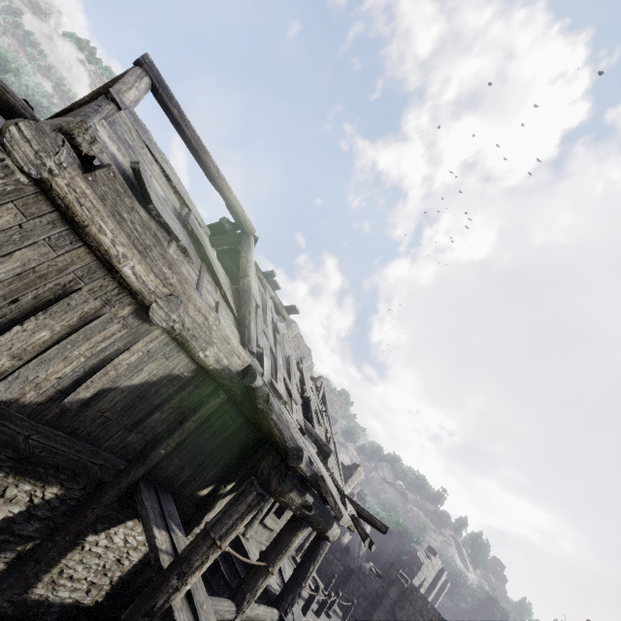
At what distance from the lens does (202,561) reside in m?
4.50

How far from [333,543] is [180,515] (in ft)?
64.7

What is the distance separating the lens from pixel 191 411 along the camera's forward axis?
20.3 ft

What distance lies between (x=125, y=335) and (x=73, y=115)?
16.0ft

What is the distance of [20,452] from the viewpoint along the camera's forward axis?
4316mm

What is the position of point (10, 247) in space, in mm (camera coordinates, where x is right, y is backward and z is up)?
(-3485, -3604, 726)

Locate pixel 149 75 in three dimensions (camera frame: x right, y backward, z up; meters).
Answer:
(-3.82, -7.39, 5.60)

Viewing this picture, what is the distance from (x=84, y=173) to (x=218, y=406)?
4742 mm

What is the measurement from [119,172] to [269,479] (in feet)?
17.3

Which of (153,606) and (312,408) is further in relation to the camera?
(312,408)

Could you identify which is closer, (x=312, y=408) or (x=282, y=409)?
(x=282, y=409)

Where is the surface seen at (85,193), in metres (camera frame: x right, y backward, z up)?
(-2.78, -3.85, 1.45)

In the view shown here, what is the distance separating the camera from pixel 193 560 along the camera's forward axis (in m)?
4.47

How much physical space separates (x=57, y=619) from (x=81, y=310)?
6113 mm

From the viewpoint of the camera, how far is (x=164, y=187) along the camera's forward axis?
573 centimetres

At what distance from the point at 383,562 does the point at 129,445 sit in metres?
36.2

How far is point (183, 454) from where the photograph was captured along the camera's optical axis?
254 inches

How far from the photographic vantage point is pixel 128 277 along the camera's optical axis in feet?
14.6

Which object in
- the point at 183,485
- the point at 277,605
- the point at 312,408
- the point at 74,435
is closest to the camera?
the point at 74,435

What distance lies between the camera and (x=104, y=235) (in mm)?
4070

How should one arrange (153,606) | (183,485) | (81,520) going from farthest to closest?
(183,485), (81,520), (153,606)

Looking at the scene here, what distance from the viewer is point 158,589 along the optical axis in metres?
4.30

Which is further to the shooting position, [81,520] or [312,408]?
[312,408]
